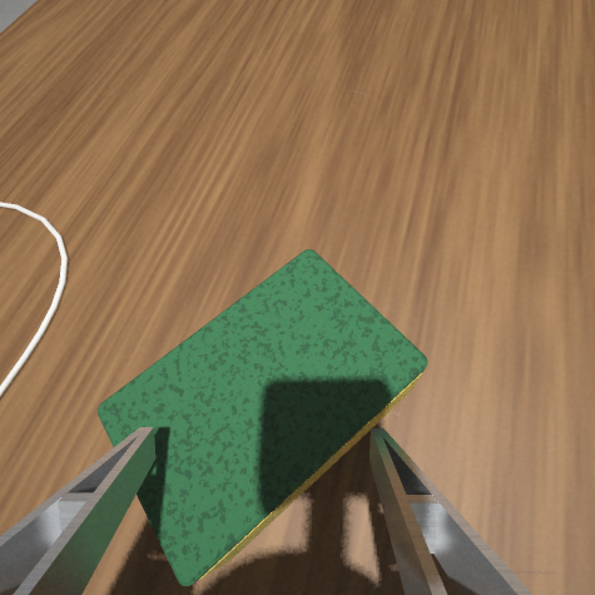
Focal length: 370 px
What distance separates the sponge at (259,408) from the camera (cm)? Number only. 12.1
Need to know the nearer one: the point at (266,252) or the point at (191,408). point at (191,408)
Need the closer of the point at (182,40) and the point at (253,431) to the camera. point at (253,431)
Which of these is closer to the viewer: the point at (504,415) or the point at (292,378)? point at (292,378)
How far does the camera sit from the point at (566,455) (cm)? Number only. 13.8
